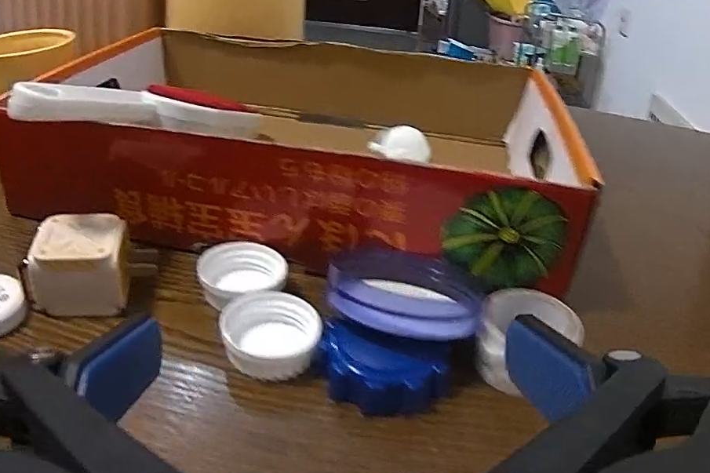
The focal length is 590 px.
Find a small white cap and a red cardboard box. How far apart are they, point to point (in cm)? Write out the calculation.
Small white cap: at (271, 334), depth ~ 23.5 cm
Red cardboard box: at (507, 192), depth ~ 25.2 cm
Gap in the image plane ~ 11.8 cm
Depth gap = 25.2 - 23.5 = 1.7 cm
Total distance = sqrt(gap in the image plane**2 + depth gap**2) = sqrt(11.8**2 + 1.7**2) = 11.9 cm
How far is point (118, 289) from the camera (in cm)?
24.6
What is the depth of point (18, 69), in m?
0.39
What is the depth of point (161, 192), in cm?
28.8
